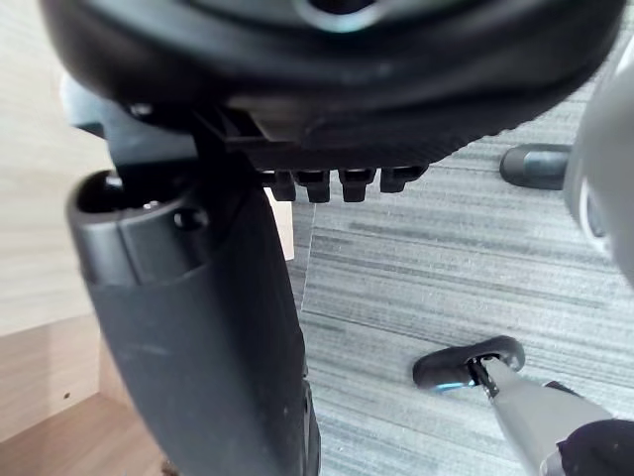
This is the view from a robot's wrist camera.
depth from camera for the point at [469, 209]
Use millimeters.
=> 524 mm.
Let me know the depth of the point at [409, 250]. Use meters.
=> 0.558 m.
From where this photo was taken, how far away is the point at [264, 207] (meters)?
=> 0.066 m.
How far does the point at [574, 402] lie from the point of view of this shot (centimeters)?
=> 28.6 cm.
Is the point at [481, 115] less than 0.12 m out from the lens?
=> Yes.
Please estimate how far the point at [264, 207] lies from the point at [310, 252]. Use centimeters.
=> 54.6 cm.
